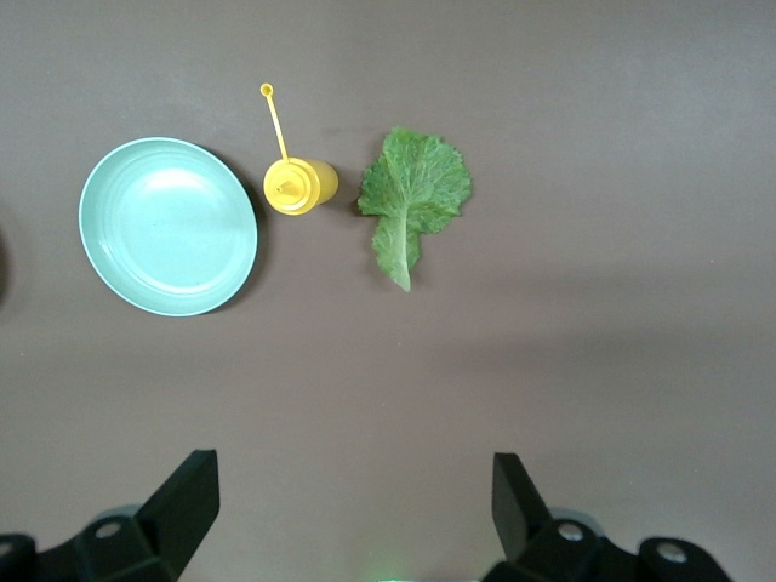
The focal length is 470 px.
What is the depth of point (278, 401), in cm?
59.7
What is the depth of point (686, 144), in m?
0.51
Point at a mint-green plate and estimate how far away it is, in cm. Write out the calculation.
Pixel: (165, 215)
Opposite edges: (101, 160), (234, 293)
Size in the image = √((234 - 101)² + (293 - 160)²) = 188 px
True size ≈ 19.9 cm
Depth = focal length × true size / size in the image = 470 × 19.9 / 188 = 49.8 cm
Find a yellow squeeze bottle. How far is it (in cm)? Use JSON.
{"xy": [297, 184], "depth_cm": 38.3}
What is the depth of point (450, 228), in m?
0.54
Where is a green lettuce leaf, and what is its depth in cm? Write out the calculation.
Pixel: (416, 187)
Opposite edges: (373, 249), (445, 143)
Size in the image = √((445 - 373)² + (249 - 143)²) = 128 px
True size ≈ 14.1 cm
Depth = focal length × true size / size in the image = 470 × 14.1 / 128 = 51.8 cm
